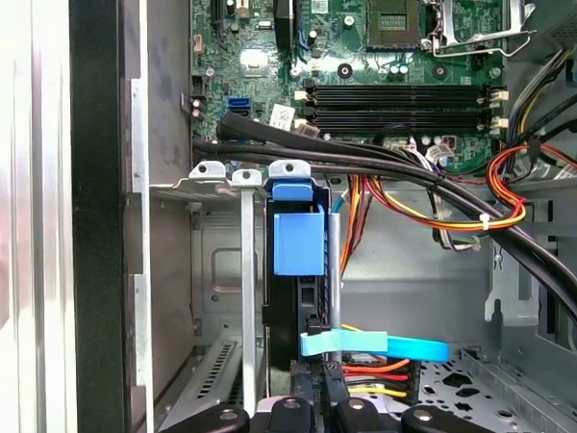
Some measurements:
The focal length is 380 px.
Less than 41 centimeters from the camera: is that where the spot at pixel [364, 112] is? Yes or no? -> yes
Is the spot at pixel [528, 46] farther from the camera than the spot at pixel [275, 225]? Yes or no? -> yes
Give the 3D distance separating the spot at pixel [275, 225] and the spot at pixel [297, 102]. In cm, please. No need to be exact. -> 17 centimeters
What is the depth value of the spot at pixel [462, 26]? In cm, please. No need to be exact. -> 30 centimeters
